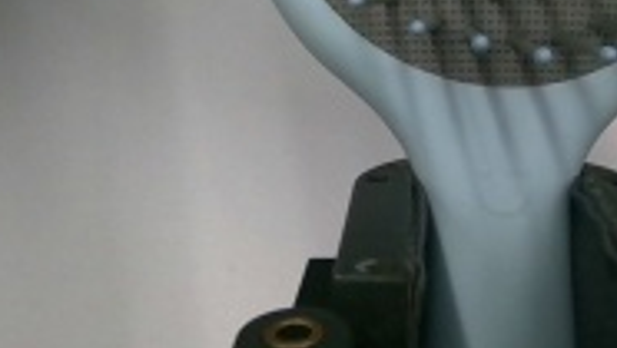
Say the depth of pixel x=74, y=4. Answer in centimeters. 34.8 cm
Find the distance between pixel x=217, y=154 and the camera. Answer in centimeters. 32.4 cm
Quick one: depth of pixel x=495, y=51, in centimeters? 8.3 cm
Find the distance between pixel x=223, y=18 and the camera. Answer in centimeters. 35.2 cm
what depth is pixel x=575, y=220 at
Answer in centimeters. 8.3 cm
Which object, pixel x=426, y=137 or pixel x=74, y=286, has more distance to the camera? pixel x=74, y=286
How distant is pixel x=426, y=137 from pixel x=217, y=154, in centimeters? 24.4 cm
